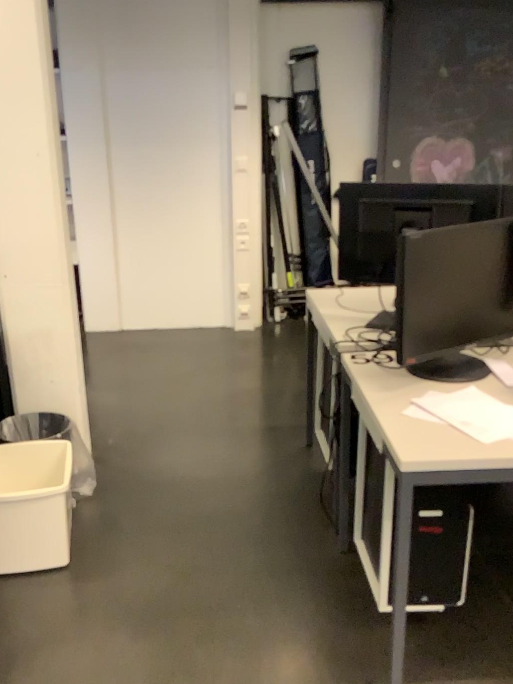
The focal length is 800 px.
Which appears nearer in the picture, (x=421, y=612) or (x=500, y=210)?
(x=421, y=612)

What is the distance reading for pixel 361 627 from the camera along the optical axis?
2.37 meters

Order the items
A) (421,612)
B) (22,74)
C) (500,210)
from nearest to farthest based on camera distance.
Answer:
1. (421,612)
2. (500,210)
3. (22,74)

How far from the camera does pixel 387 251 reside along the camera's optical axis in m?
2.82

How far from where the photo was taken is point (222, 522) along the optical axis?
298cm

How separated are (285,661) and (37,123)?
207 centimetres

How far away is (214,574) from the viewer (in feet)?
8.68

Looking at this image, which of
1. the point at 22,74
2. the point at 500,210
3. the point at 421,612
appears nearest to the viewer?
the point at 421,612

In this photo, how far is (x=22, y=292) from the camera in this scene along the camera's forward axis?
10.3 ft

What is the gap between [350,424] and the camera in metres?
2.59

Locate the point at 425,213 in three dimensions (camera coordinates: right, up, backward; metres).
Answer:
(0.55, 0.42, -2.64)

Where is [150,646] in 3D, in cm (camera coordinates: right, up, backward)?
(-31, -89, -230)

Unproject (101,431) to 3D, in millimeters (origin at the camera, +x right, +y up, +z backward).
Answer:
(-743, -431, -3799)

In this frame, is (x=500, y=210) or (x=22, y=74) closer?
(x=500, y=210)

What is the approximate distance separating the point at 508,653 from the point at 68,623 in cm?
130

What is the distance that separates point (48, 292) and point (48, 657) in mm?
1466

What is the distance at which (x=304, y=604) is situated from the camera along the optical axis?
8.14 feet

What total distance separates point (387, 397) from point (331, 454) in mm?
789

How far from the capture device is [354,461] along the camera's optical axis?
249 cm

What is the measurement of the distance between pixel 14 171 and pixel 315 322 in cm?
129

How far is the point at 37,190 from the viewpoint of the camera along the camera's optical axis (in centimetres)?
303

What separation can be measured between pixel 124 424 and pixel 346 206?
5.33 feet
